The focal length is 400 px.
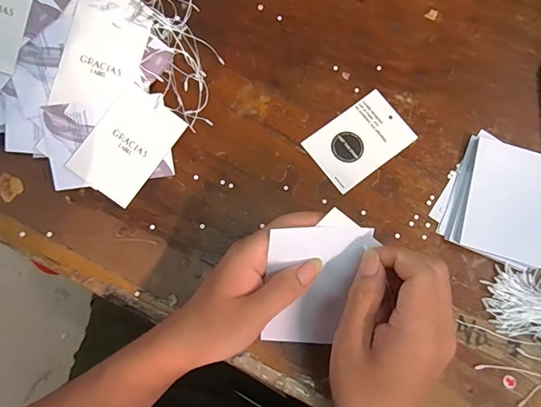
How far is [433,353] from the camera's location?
231 millimetres

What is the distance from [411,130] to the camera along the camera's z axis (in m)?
0.374

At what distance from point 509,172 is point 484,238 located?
0.066 meters

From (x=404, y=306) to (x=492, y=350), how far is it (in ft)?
0.513

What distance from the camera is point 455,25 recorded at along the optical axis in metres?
0.400

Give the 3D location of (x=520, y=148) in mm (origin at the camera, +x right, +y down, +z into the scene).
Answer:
(223, -49, 362)

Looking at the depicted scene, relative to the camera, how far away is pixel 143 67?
357 mm

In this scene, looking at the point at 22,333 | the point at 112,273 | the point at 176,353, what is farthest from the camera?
the point at 22,333

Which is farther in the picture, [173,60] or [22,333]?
[22,333]

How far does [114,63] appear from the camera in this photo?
1.121 feet

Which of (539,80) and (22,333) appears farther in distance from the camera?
(22,333)

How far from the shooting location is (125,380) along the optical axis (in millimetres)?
281

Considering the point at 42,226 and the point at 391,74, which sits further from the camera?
the point at 391,74

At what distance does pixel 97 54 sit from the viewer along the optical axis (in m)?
0.339

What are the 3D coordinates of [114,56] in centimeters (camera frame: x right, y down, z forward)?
(-13.2, -12.4, 34.1)

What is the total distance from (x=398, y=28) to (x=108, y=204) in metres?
0.322

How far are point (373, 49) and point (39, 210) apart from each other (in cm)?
33.9

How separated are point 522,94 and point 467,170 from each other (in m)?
0.104

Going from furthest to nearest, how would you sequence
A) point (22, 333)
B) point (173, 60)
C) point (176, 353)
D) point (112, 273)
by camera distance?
1. point (22, 333)
2. point (173, 60)
3. point (112, 273)
4. point (176, 353)

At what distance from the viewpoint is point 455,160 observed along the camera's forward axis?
0.370 metres

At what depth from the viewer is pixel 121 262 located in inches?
13.36

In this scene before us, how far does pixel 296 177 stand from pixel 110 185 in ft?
0.529

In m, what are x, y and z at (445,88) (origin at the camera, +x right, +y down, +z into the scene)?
(0.167, -0.110, 0.387)
